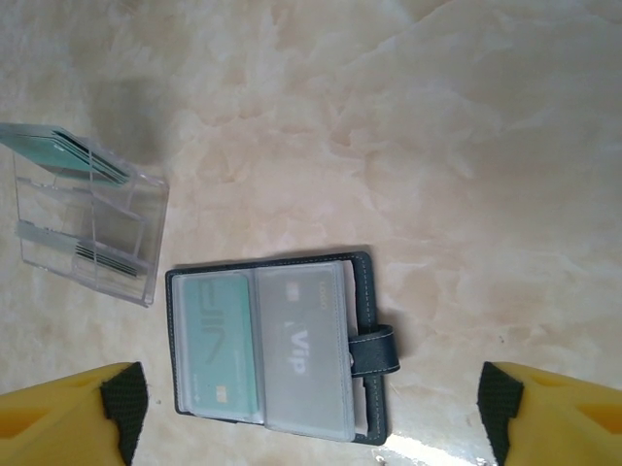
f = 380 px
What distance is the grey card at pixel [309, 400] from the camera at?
approx. 21.3 cm
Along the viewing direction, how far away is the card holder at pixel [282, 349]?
approx. 22.4 cm
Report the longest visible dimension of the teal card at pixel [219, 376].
approx. 9.3 cm
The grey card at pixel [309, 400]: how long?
approx. 9.5 cm
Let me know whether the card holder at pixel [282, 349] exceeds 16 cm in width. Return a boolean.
false
